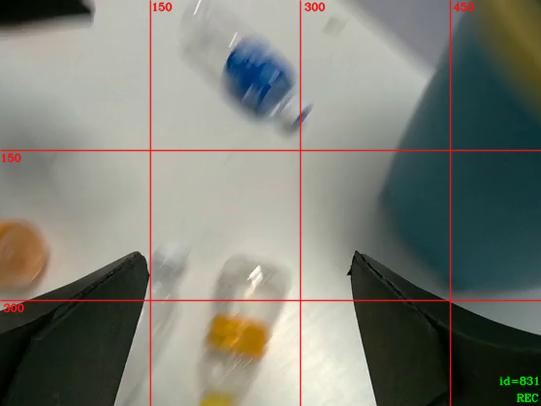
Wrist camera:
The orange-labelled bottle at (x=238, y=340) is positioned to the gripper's left.
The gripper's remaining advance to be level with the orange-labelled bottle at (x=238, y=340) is 1.9 inches.
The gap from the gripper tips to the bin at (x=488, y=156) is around 7.1 inches.
